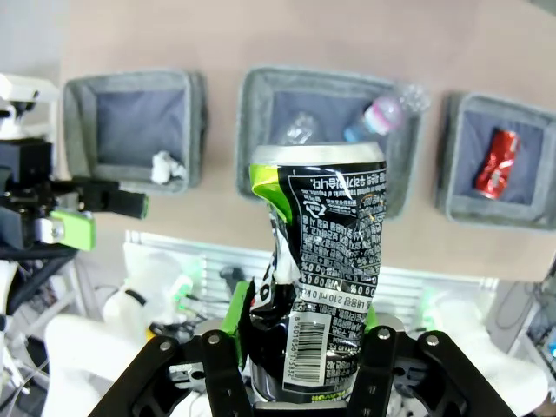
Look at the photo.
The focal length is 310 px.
distance from camera to the surface at x=378, y=294?
About 0.790 m

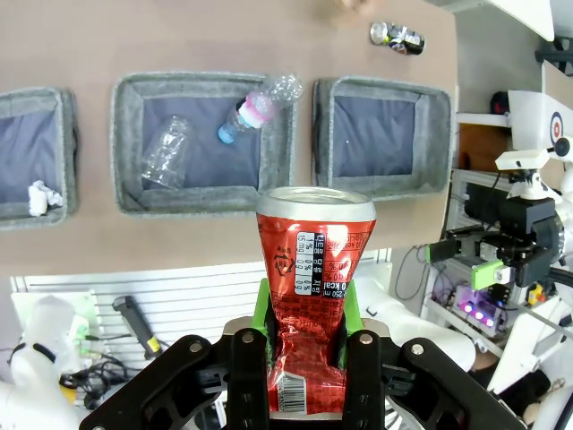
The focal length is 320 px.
distance from camera to the red can @ x=313, y=260?
About 0.108 m

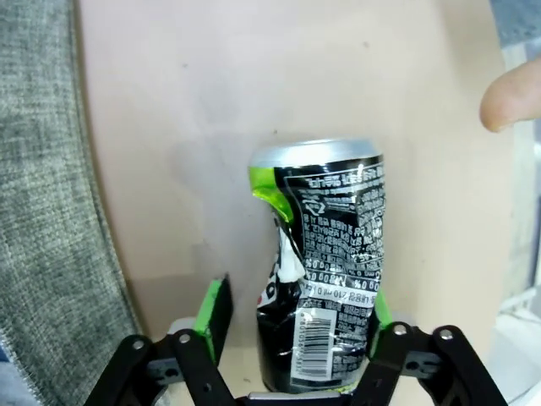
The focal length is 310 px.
distance from camera to the dark can @ x=325, y=255?
About 0.101 m

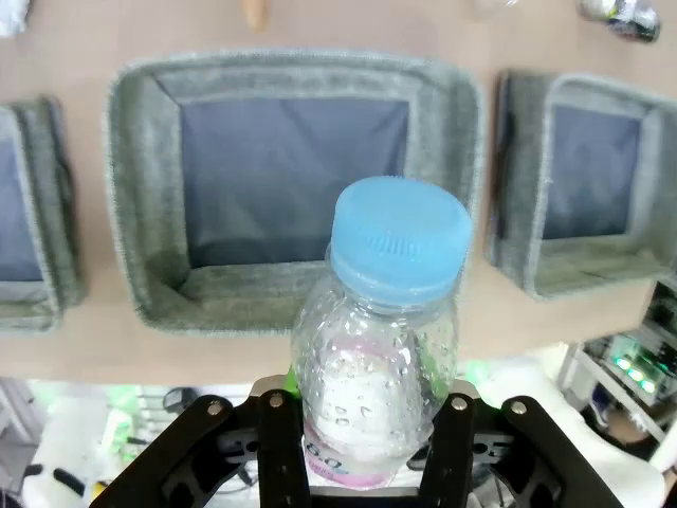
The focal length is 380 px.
distance from camera to the bottle @ x=386, y=318?
About 0.087 m

